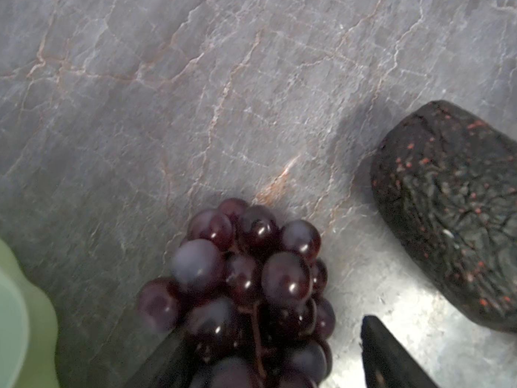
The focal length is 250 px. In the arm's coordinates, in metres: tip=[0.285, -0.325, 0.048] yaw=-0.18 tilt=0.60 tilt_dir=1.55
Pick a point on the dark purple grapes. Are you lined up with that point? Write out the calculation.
Dark purple grapes: pixel (252, 280)
Where the gripper would land if lowered straight down: (271, 335)
Offset right in the image ≈ -0.006 m
Offset up in the image ≈ 0.020 m
Image right, in the arm's axes = (cos(yaw), sin(yaw)) = (cos(-0.18), sin(-0.18)) = (0.984, -0.179)
Image up, in the arm's axes = (-sin(yaw), cos(yaw)) = (0.179, 0.984)
Move = offset right × image right + offset up × image up = -0.006 × (0.984, -0.179) + 0.020 × (0.179, 0.984) = (-0.002, 0.021) m
Goal = tip + move = (0.285, -0.325) + (-0.002, 0.021) = (0.283, -0.304) m
Distance to move = √((-0.002)² + 0.021²) = 0.021 m
Lined up (within 0.02 m)? 0.021 ≥ 0.02, so no
